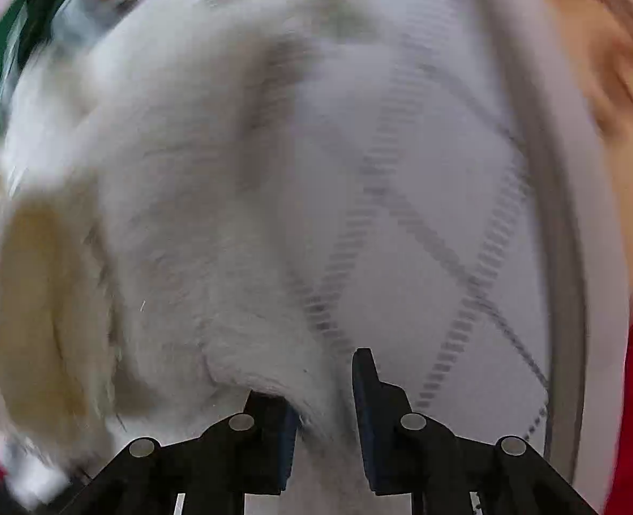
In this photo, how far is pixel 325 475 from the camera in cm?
11.1

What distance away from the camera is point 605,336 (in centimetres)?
9.4

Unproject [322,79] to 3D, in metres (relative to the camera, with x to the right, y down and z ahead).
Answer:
(0.002, -0.074, 0.123)

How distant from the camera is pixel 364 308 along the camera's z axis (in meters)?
0.118

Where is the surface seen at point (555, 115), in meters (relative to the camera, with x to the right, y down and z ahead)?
(0.096, -0.059, 0.100)

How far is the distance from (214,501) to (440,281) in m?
0.100

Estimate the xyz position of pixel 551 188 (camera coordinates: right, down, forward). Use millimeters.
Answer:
(92, -28, 105)

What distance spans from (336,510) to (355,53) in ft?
0.633

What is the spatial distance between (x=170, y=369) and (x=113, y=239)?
2.42 inches

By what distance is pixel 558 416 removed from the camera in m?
0.101

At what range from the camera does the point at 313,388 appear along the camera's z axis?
108 millimetres

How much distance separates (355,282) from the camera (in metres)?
0.119

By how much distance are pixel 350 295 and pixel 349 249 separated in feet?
0.056

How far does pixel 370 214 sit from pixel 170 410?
0.113m

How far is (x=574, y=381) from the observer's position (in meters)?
0.100

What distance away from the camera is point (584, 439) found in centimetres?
9.4

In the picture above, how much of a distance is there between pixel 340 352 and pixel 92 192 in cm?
13.3

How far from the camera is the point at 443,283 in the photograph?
0.376 ft
